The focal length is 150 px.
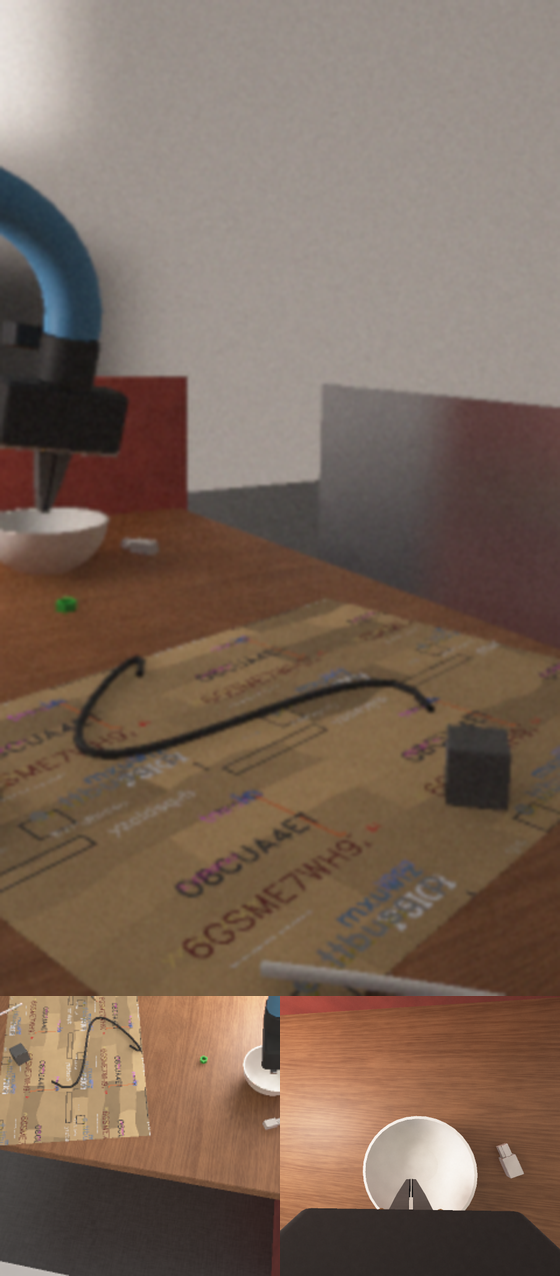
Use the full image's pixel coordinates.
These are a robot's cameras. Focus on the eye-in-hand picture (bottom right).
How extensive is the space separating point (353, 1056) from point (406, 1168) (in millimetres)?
185

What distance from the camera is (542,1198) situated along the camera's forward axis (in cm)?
20.6

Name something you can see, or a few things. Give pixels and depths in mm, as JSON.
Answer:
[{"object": "bowl", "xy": [421, 1161], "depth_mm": 213}, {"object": "plug", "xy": [509, 1161], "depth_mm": 196}]

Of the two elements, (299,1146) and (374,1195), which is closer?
(374,1195)

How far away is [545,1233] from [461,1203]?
12.9 centimetres

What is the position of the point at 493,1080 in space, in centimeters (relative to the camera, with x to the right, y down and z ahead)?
(9.5, -7.2, 20.8)

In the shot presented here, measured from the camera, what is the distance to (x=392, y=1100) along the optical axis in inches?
8.62

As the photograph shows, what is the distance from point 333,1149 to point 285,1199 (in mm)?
122

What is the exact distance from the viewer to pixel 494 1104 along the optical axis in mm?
209

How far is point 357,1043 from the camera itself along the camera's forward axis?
0.727 ft

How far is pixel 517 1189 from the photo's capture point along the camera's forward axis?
0.208m

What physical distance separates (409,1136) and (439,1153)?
48 mm

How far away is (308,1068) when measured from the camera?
22.9cm

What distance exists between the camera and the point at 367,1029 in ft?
0.722

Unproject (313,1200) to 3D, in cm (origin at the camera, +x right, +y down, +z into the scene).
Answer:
(-17.2, 10.5, 23.2)

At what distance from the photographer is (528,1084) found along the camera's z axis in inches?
8.07
